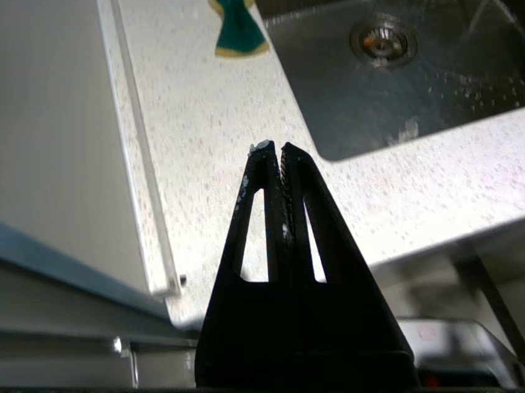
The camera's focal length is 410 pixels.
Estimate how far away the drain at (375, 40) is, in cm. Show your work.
True size ≈ 11.5 cm
Endpoints: (350, 40), (416, 40)
Size in the image = 416 - 350 = 66 px
Depth = focal length * true size / size in the image = 410 * 11.5 / 66 = 71.4 cm
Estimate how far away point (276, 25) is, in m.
0.750
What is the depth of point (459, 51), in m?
0.693
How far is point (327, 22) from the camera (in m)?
0.746
